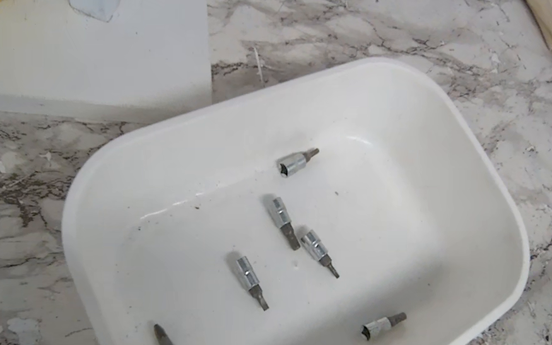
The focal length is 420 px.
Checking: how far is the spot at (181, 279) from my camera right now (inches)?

9.7

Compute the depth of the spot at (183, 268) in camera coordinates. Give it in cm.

24.9

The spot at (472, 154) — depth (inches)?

11.1

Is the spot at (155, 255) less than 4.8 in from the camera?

no

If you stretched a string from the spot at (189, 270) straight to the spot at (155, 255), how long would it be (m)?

0.022

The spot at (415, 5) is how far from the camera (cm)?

43.0

